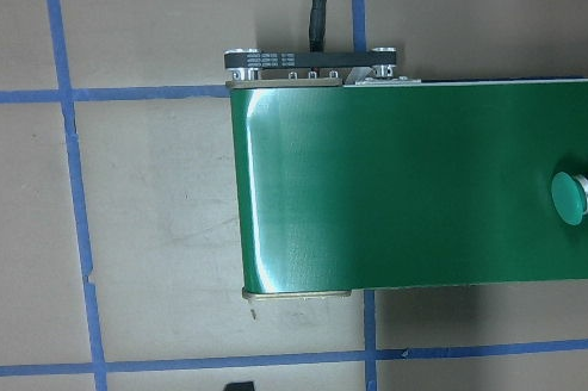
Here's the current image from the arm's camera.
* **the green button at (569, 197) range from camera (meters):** 0.392
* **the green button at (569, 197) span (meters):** 0.040
